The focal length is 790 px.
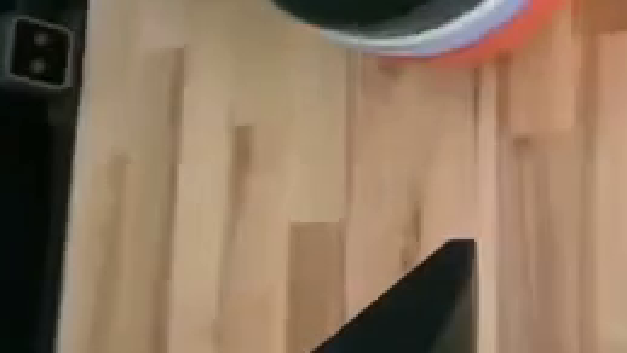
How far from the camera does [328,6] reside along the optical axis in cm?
36.3

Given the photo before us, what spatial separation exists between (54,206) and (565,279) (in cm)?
37.6

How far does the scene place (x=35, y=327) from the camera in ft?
3.160

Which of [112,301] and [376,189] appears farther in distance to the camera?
[112,301]

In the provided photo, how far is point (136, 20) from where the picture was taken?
0.587 meters

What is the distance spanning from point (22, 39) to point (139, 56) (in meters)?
0.072

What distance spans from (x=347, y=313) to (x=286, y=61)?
0.526ft

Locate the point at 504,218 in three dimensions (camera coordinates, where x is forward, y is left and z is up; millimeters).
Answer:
(408, -100, -23)

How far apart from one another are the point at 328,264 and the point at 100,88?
0.753 ft

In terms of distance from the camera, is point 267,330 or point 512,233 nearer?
point 512,233

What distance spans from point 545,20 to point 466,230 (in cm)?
12.1

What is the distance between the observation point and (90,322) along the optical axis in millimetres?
570

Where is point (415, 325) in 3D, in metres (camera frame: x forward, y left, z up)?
(0.078, -0.010, -0.015)

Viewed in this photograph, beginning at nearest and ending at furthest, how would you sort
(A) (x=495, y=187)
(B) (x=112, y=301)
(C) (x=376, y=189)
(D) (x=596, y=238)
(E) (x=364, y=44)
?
(E) (x=364, y=44)
(D) (x=596, y=238)
(A) (x=495, y=187)
(C) (x=376, y=189)
(B) (x=112, y=301)

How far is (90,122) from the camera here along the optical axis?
59.8cm

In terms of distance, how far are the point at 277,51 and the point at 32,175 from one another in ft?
1.793

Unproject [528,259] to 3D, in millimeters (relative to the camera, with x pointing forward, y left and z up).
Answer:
(397, -111, -44)

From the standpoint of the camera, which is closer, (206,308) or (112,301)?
(206,308)

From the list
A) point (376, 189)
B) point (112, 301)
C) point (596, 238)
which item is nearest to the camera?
point (596, 238)

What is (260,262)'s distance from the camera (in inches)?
19.57

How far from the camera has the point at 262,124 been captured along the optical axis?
0.510m

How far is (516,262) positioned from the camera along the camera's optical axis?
40.1 centimetres

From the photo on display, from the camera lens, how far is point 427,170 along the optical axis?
43.9 cm
